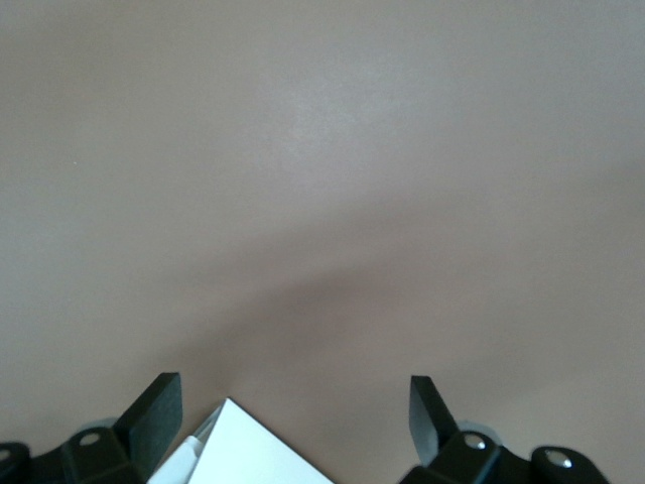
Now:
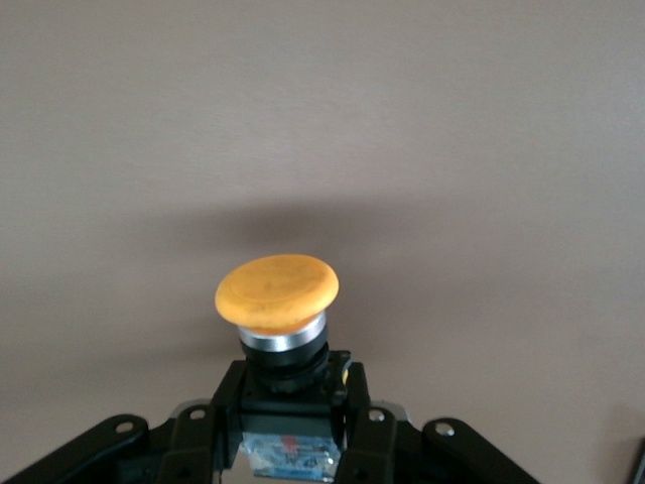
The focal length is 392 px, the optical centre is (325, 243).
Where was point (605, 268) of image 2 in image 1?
out of view
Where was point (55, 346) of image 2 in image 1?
[325, 194]
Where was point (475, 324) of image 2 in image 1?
[578, 119]
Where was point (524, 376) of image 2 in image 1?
[621, 148]
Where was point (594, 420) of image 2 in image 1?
out of view
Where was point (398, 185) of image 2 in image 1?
[508, 41]
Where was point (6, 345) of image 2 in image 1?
[299, 200]
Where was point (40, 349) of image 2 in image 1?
[317, 198]
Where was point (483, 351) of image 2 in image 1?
[588, 137]
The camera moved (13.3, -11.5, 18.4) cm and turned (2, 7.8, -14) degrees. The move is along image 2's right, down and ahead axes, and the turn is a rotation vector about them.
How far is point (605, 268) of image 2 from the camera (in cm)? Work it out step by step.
Same point in image 1: out of view, so can't triangulate
Depth ≈ 28.2 cm
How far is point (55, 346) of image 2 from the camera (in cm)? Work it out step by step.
Same point in image 1: (325, 194)
Lens distortion: small
Corrected for the turn = (325, 194) rotated by (-2, -7.8, 14) degrees = (282, 202)
Shift in x = 282 - 55 = 227 px
Pixels from centre = 282 - 325 = -43 px
Depth = (focal length * move right - pixels from centre * move ahead) / shift = (392 * 13.3 - (-43) * 18.4) / 227 = (5213.6 - (-791.2)) / 227 = 6004.8 / 227 = 26.5 cm
